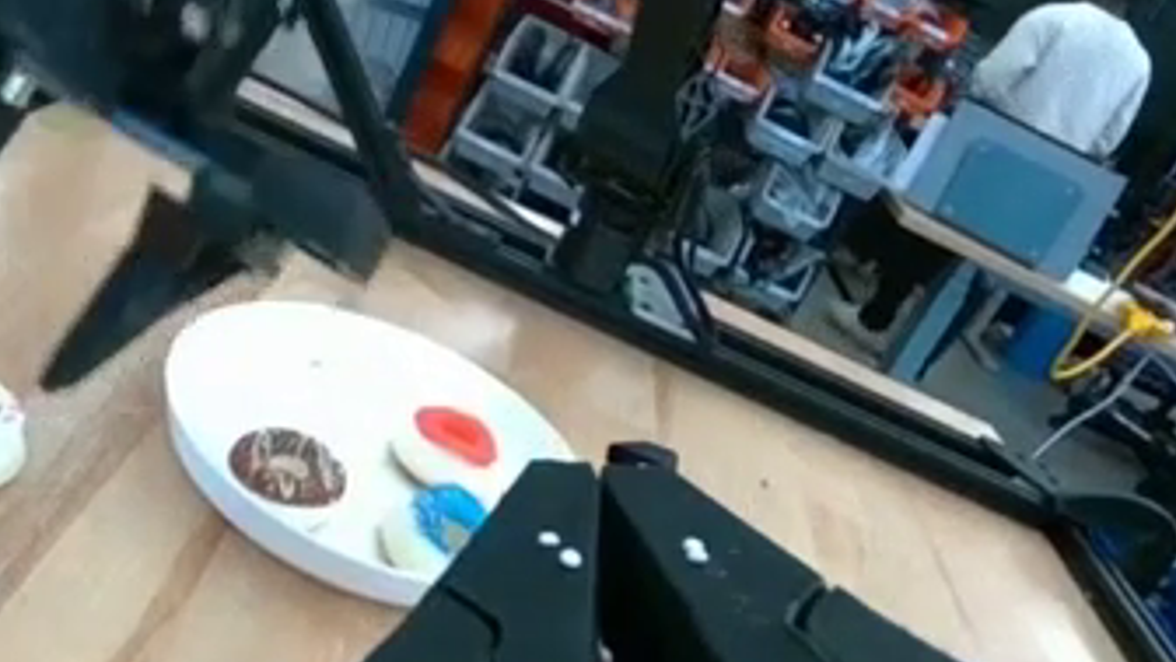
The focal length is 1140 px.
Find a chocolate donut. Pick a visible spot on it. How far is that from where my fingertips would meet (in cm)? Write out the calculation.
Where the fingertips would meet: at (588, 485), depth ≈ 10.9 cm
Chocolate donut: at (285, 464), depth ≈ 44.8 cm
Forward = object depth - fingertip depth = 44.8 - 10.9 = 33.9 cm
Right of the fingertips ≈ -8.7 cm
Down from the fingertips ≈ 4.9 cm
Distance = √(forward² + right² + down²) = √(33.9² + (-8.7)² + 4.9²) = 35.3 cm
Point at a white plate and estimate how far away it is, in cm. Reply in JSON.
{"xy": [278, 362], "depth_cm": 51.5}
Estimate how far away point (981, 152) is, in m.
2.106
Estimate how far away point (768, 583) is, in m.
0.075
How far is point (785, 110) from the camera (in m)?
2.188
